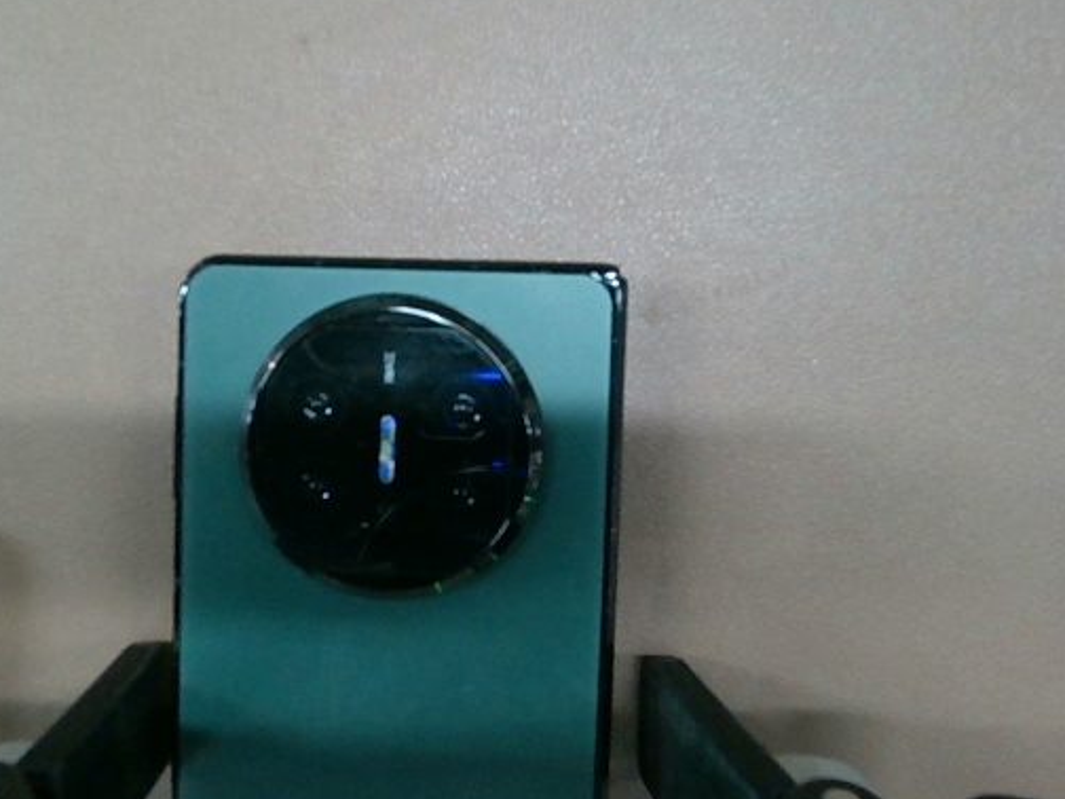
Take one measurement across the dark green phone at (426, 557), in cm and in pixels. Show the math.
Real size ~ 6.8 cm
Edge pixels: (177, 552), (612, 562)
Apparent size = sqrt((612 - 177)**2 + (562 - 552)**2) = 435 px
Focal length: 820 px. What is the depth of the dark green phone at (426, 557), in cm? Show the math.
Distance from the camera = focal length * real size / apparent size = 820 * 6.8 / 435 = 12.8 cm
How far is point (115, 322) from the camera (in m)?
0.141
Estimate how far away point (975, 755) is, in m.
0.136
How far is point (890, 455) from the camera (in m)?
0.135
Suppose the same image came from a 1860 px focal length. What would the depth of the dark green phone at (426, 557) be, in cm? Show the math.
Distance from the camera = focal length * real size / apparent size = 1860 * 6.8 / 435 = 29.1 cm
